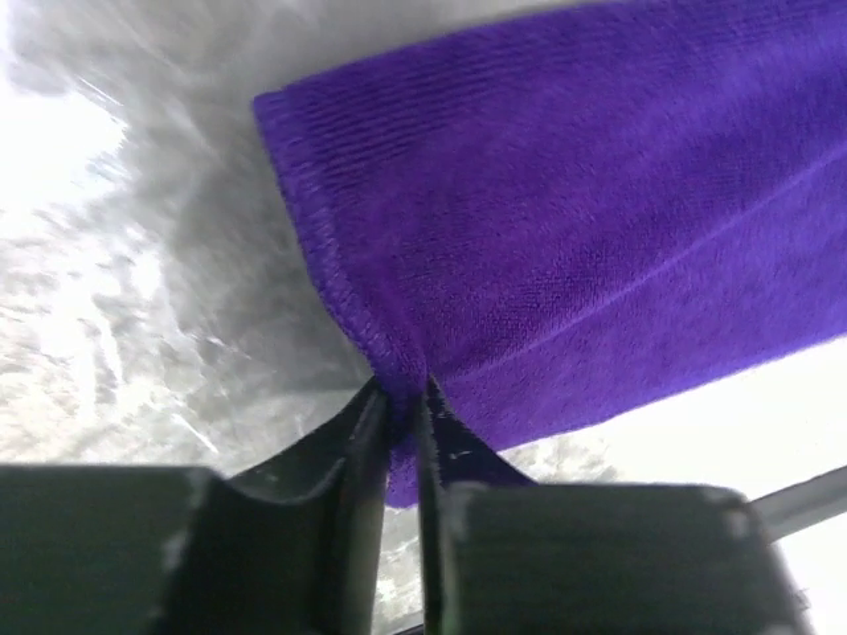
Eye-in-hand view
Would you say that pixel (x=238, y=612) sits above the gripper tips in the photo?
no
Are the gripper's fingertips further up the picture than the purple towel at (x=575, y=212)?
no
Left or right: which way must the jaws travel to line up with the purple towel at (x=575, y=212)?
right
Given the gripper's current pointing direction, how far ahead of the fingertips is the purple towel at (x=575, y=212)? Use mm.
roughly 19mm
